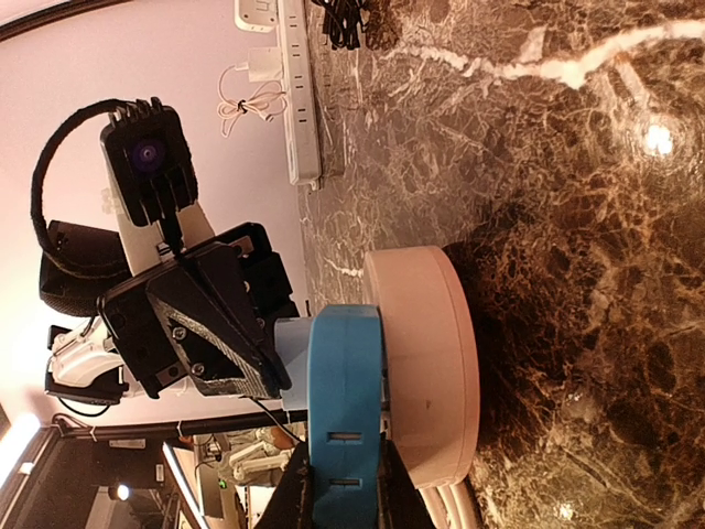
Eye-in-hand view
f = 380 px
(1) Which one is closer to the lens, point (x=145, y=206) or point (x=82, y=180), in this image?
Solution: point (x=145, y=206)
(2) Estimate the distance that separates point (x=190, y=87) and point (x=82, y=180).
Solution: 12 in
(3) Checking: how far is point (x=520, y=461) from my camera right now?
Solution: 4 in
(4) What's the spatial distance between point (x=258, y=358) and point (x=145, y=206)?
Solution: 3 in
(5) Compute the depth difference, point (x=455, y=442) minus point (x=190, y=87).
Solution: -22 in
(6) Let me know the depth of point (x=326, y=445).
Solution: 3 in
